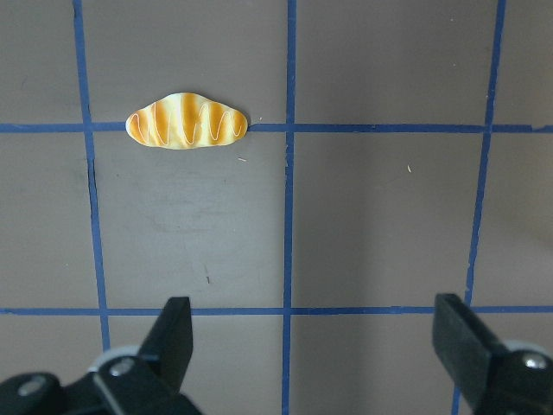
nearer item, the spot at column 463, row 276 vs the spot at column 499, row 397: spot at column 499, row 397
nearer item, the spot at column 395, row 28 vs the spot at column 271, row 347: spot at column 395, row 28
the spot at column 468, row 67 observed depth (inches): 18
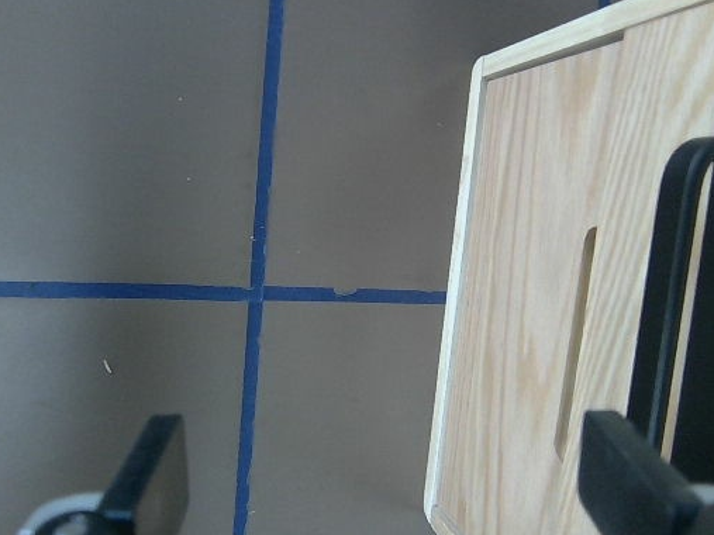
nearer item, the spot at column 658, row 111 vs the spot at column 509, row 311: spot at column 658, row 111
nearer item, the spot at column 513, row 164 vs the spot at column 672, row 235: spot at column 672, row 235
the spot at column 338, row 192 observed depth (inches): 17
